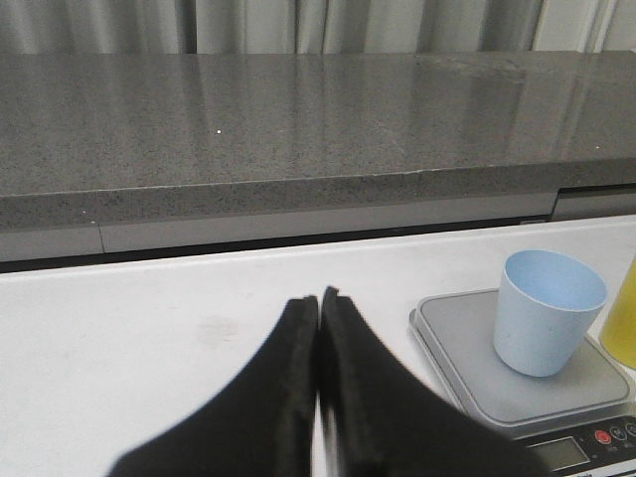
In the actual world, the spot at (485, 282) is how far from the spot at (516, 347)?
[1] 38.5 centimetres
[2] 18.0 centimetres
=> [2]
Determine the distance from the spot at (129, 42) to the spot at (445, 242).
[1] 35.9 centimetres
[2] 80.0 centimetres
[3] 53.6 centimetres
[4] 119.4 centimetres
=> [2]
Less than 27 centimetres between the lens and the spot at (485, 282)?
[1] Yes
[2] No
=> [2]
